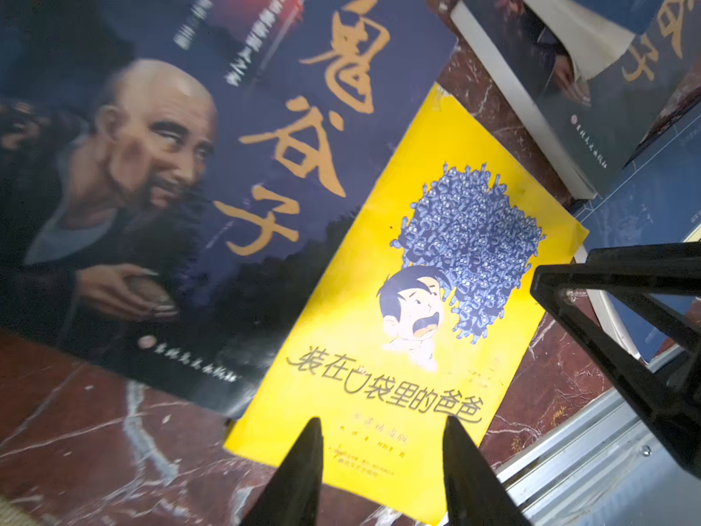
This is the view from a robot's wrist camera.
<question>If the picture were flipped upside down, would the yellow cartoon book @ (394,319) be below the dark blue portrait book @ (166,159)?</question>
<answer>no</answer>
<question>If this picture were projected onto a screen, which side would the dark blue portrait book @ (166,159) be on for the audience in front: right or left?</question>
<answer>left</answer>
<question>After a 90-degree clockwise rotation of the image, is the yellow cartoon book @ (394,319) positioned below or above the dark blue portrait book @ (166,159)?</question>
<answer>below</answer>
